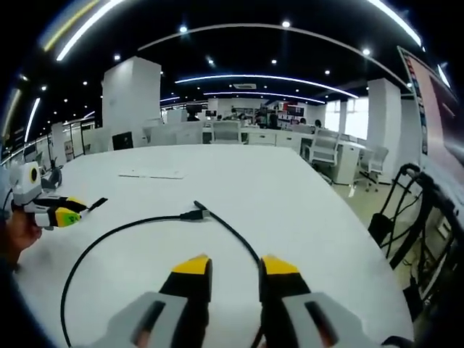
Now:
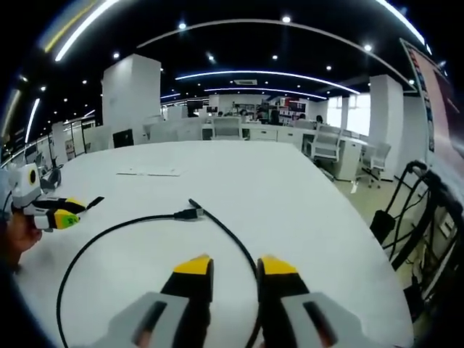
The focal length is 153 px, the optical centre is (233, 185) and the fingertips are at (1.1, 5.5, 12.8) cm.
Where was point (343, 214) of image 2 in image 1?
[341, 216]
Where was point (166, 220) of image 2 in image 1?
[172, 220]
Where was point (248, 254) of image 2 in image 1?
[255, 254]
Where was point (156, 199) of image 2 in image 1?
[160, 201]
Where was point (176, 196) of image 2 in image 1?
[180, 198]
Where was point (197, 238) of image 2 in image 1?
[201, 239]
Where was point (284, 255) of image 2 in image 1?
[284, 256]
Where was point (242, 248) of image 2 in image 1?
[249, 249]
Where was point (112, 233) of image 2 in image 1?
[117, 234]
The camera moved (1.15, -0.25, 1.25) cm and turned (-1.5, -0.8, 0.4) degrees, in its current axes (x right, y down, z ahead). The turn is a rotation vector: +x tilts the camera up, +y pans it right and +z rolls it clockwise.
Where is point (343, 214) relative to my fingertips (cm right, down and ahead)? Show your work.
In image 1: (341, 216)
Lens distortion: too large to triangulate
Depth ≈ 25.4 cm
Right of the camera ≈ 22.8 cm
Down from the camera ≈ 6.2 cm
From the fingertips = (right, down, depth) − fingertips = (22.8, 6.2, 25.4) − (1.1, 5.5, 12.8) = (21.7, 0.7, 12.6) cm
Between the fingers? no
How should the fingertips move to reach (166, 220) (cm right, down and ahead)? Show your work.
In image 1: (172, 220)
Lens distortion: small
With the camera's turn undone = (172, 220) rotated by (1.5, 0.8, -0.4) degrees = (175, 216)
Shift in x = 175 − 166 = 9 px, too small to triangulate
Depth ≈ 25.3 cm
Right of the camera ≈ -12.1 cm
Down from the camera ≈ 6.3 cm
From the fingertips = (right, down, depth) − fingertips = (-12.1, 6.3, 25.3) − (1.1, 5.5, 12.8) = (-13.2, 0.8, 12.5) cm
Between the fingers? no
